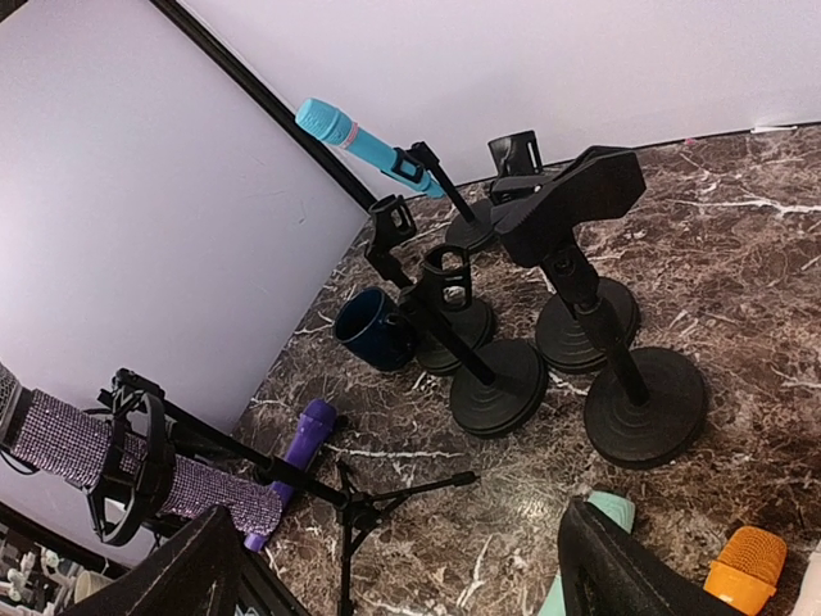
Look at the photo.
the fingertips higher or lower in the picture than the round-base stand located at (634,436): Lower.
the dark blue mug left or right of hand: Left.
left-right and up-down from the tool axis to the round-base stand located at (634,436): 18.4 centimetres to the right; 13.4 centimetres down.
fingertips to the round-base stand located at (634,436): 28.3 centimetres.
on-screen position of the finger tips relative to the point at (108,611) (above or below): Above.
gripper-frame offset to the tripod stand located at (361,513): 3.9 centimetres to the left; 27.3 centimetres down; 21.7 centimetres forward.
